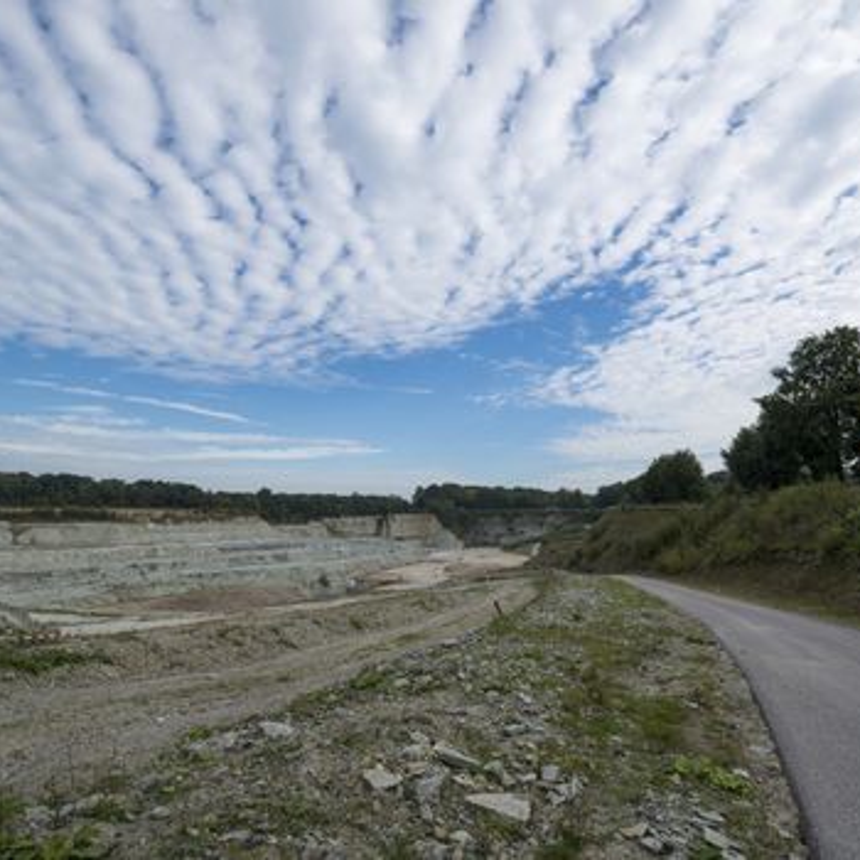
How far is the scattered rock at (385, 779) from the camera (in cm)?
644.3
